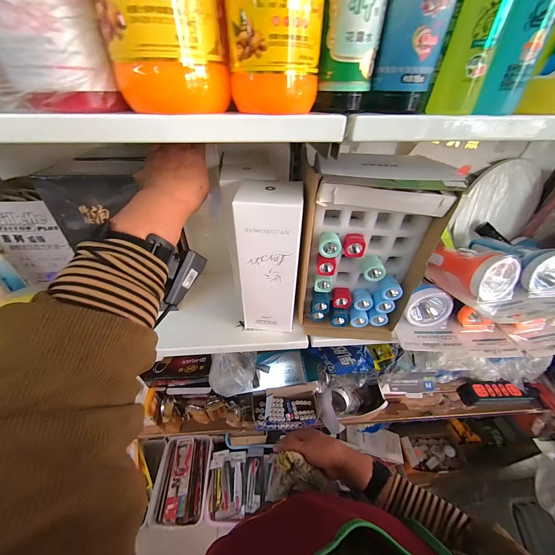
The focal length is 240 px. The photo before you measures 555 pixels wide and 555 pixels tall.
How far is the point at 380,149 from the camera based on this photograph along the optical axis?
0.48 meters

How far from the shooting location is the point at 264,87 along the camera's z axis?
19.7 centimetres

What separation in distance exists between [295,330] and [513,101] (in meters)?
0.38

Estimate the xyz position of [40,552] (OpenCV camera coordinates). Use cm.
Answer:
(-11.8, 13.7, 11.9)

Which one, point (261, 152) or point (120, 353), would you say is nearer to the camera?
point (120, 353)

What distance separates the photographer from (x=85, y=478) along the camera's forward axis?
144 mm

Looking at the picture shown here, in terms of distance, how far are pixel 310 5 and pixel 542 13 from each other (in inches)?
6.50

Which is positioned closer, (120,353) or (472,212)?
(120,353)

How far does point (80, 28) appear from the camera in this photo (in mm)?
176

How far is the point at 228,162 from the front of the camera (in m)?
0.41

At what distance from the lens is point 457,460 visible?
3.162ft

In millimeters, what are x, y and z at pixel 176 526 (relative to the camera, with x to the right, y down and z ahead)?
(-347, 850, 820)

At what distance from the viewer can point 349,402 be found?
2.030ft

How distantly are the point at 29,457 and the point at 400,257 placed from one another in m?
0.43

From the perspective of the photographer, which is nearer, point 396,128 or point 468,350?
point 396,128

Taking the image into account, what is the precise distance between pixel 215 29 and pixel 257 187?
148 millimetres

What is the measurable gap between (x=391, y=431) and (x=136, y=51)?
1260mm

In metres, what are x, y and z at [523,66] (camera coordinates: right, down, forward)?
(0.197, -0.169, 0.192)

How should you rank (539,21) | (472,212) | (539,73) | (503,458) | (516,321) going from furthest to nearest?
(503,458)
(472,212)
(516,321)
(539,73)
(539,21)

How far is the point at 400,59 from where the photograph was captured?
0.620ft

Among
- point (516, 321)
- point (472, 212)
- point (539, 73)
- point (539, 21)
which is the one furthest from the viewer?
point (472, 212)

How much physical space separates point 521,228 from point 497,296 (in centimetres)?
34.0

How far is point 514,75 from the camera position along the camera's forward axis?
0.19 metres
